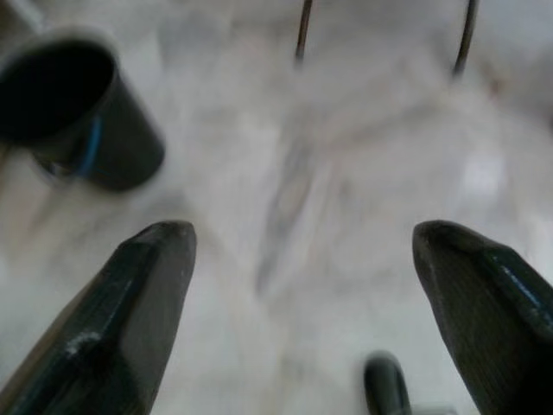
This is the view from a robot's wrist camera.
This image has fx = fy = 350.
What is the depth value of the point at 319,156? Use a full sentence.
The z-distance from the camera to the point at 319,156 is 85.7cm.
What is the depth value of the point at 516,191? Use a full sentence.
The z-distance from the camera to the point at 516,191 is 77.8cm.
What is the depth value of the point at 341,147? Use a full sentence.
The z-distance from the camera to the point at 341,147 is 85.6cm.
What is the depth value of the point at 378,361? Use a full sentence.
The z-distance from the camera to the point at 378,361 is 66.6cm.
What is the depth value of the point at 233,197? Use a full sentence.
The z-distance from the camera to the point at 233,197 is 85.5cm.
